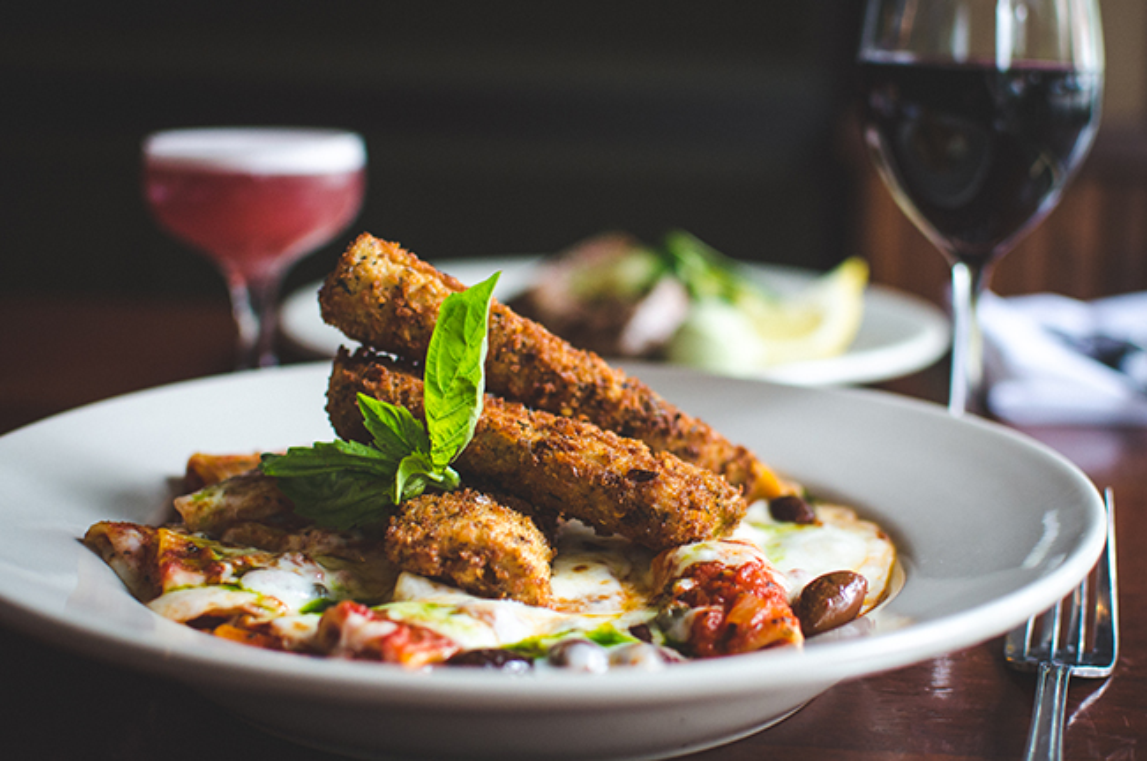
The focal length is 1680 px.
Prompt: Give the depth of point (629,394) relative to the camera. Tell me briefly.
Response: 0.430 metres, roughly.

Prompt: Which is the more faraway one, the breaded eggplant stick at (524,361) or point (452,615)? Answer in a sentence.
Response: That would be the breaded eggplant stick at (524,361).

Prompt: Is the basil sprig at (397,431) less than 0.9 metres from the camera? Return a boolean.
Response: true

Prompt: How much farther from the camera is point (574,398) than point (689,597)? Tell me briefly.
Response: Something like 0.066 metres.

